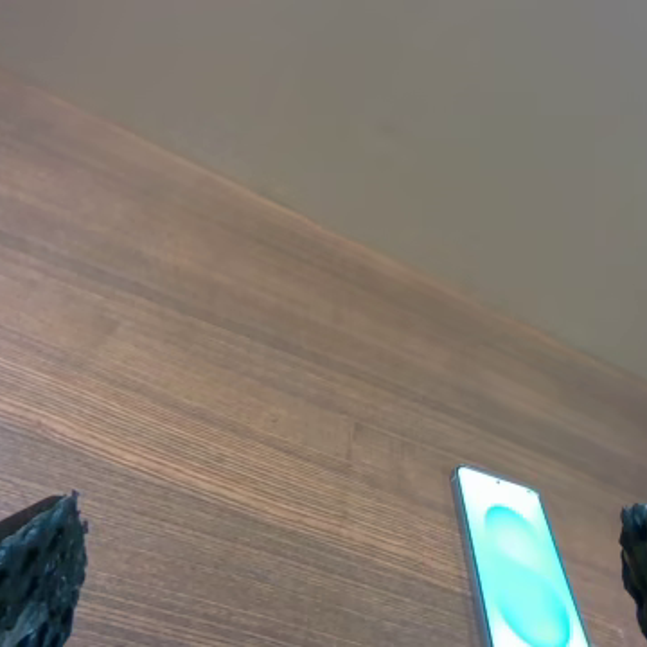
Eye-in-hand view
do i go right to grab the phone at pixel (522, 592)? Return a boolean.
True
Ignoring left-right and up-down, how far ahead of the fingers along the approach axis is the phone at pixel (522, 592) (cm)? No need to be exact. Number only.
16
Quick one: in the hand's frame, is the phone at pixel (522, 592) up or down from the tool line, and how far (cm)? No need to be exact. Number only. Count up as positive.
-21
